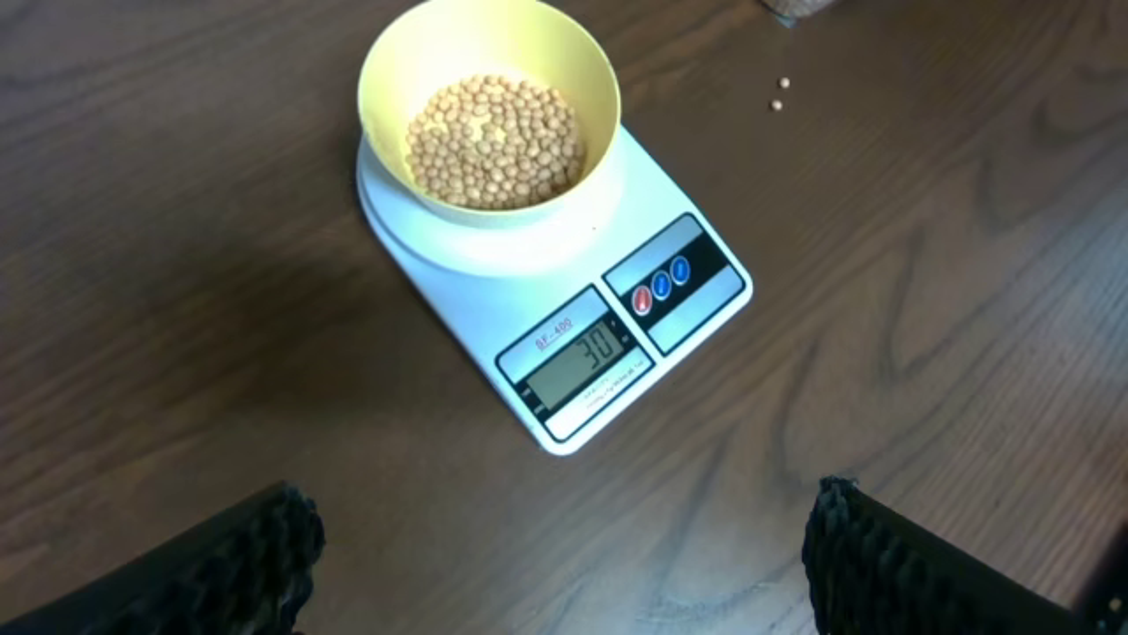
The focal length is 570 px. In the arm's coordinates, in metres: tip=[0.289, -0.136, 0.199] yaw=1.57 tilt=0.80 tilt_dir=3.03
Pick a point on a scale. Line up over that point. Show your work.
Scale: pixel (441, 265)
Going straight down, the gripper lands at: (518, 518)
Offset right in the picture ≈ -0.046 m
Offset up in the picture ≈ 0.122 m
Picture right, in the arm's axes = (cos(yaw), sin(yaw)) = (cos(1.57), sin(1.57)) = (0.001, 1.000)
Picture up, in the arm's axes = (-sin(yaw), cos(yaw)) = (-1.000, 0.001)
Move = offset right * picture right + offset up * picture up = -0.046 * (0.001, 1.000) + 0.122 * (-1.000, 0.001) = (-0.122, -0.046) m
New position = tip + move = (0.289, -0.136) + (-0.122, -0.046) = (0.167, -0.182) m
Length of the move = sqrt((-0.122)^2 + (-0.046)^2) = 0.130 m
Lined up before the move (within 0.02 m)? 0.130 >= 0.02, so no
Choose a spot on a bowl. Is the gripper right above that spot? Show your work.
Bowl: pixel (423, 43)
Going straight down, the gripper lands at: (518, 518)
Offset right in the picture ≈ -0.058 m
Offset up in the picture ≈ 0.218 m
Picture right, in the arm's axes = (cos(yaw), sin(yaw)) = (cos(1.57), sin(1.57)) = (0.001, 1.000)
Picture up, in the arm's axes = (-sin(yaw), cos(yaw)) = (-1.000, 0.001)
Move = offset right * picture right + offset up * picture up = -0.058 * (0.001, 1.000) + 0.218 * (-1.000, 0.001) = (-0.218, -0.058) m
New position = tip + move = (0.289, -0.136) + (-0.218, -0.058) = (0.071, -0.194) m
Length of the move = sqrt((-0.218)^2 + (-0.058)^2) = 0.226 m
Lined up (within 0.02 m)? 0.226 >= 0.02, so no
